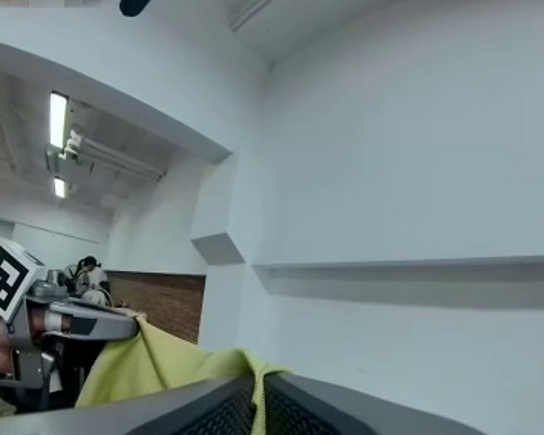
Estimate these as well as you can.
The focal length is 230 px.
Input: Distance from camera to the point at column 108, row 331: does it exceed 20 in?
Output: No.
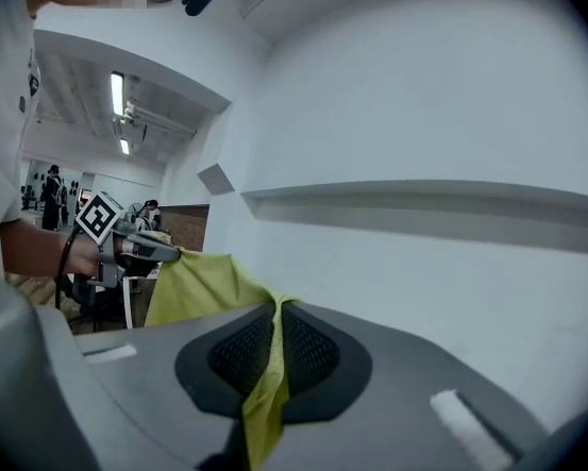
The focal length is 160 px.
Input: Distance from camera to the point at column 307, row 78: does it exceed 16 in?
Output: Yes.
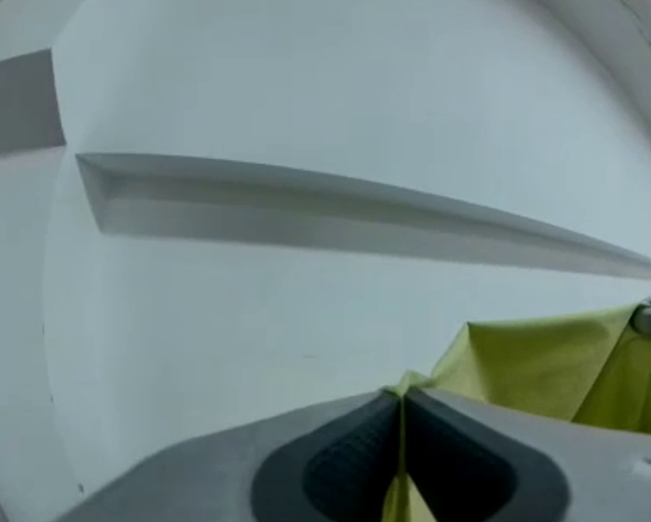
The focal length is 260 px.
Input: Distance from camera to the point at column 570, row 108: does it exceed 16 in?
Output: Yes.
